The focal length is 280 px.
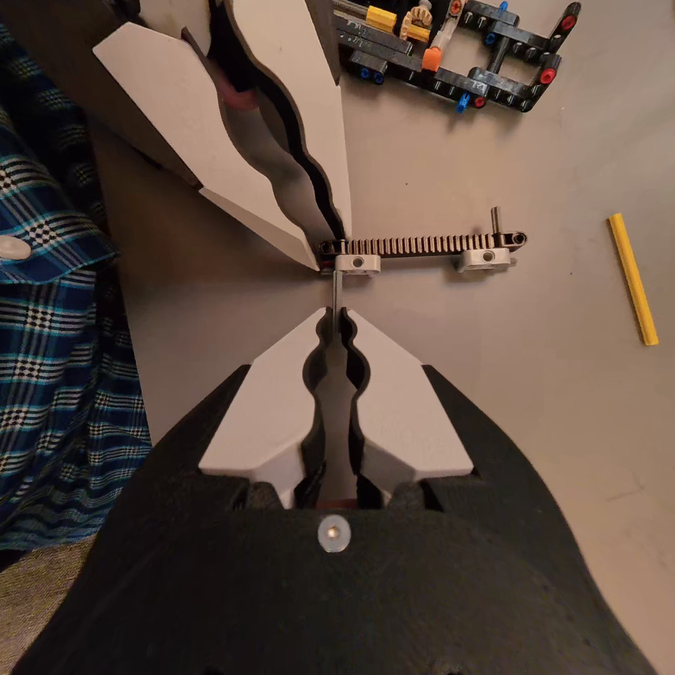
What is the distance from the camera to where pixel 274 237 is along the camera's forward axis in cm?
12.8

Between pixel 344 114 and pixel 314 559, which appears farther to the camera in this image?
pixel 344 114

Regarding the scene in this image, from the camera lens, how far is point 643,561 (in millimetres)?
141

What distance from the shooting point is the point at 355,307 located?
0.156 metres

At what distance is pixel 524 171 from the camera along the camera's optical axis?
15.9 cm

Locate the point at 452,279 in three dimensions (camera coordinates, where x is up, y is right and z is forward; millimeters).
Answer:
(32, 63, 156)

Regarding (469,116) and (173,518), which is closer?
(173,518)

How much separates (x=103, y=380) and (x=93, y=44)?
15.9cm

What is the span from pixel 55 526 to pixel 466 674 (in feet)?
0.907

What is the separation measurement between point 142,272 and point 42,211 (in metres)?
0.054

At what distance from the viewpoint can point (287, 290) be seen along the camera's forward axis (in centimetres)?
15.8

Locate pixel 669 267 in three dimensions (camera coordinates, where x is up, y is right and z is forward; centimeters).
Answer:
(3.8, 17.9, 15.3)

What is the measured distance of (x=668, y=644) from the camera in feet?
0.452

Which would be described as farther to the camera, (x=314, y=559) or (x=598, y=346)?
(x=598, y=346)

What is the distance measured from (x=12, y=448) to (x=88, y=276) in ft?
0.246

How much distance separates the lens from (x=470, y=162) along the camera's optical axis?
161 mm

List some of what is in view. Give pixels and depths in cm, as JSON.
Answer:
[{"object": "thin dark grey axle", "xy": [336, 292], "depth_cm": 14.6}]

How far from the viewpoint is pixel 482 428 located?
73mm
